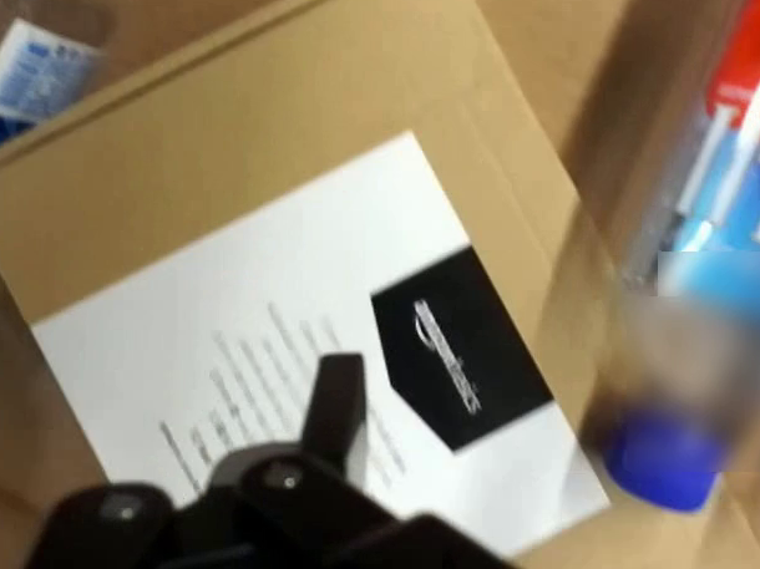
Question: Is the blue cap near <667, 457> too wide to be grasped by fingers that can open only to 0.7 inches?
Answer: yes

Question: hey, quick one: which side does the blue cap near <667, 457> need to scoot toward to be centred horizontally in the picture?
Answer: left

